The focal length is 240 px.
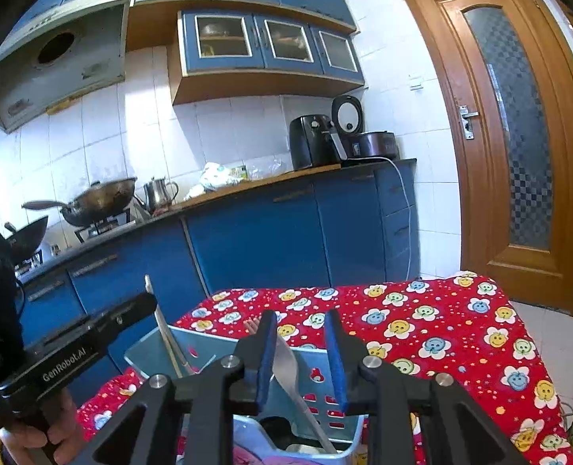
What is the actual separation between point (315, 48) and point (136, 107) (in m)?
0.97

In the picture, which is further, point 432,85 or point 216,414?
point 432,85

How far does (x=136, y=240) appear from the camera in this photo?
0.56 m

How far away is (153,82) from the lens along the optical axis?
36.67 inches

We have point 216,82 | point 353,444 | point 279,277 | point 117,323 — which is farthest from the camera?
point 216,82

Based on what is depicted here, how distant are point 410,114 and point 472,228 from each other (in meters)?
0.73

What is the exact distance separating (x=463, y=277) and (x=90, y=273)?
2.797ft

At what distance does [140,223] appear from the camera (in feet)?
1.81

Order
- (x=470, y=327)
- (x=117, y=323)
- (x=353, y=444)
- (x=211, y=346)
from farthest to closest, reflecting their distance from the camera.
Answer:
(x=470, y=327), (x=211, y=346), (x=117, y=323), (x=353, y=444)

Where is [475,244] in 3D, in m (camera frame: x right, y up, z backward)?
(1.011, -0.040, -1.015)

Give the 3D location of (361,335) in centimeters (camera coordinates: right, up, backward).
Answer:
(9.6, -13.3, -28.3)

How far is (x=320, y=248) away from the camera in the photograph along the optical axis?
914mm

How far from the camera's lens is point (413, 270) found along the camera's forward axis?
1.36m

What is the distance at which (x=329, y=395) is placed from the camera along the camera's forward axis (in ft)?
0.48

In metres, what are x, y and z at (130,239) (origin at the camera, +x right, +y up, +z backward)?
(-0.417, -0.008, -0.555)

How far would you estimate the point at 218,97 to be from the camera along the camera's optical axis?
1114mm

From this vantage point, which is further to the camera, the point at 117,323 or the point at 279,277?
the point at 279,277

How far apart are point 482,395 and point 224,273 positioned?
689 mm

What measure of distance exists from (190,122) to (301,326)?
3.721 feet

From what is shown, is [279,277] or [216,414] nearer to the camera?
[216,414]

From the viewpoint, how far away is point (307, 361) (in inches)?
5.81

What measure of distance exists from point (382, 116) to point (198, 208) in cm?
124.7

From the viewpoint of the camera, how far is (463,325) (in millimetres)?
234
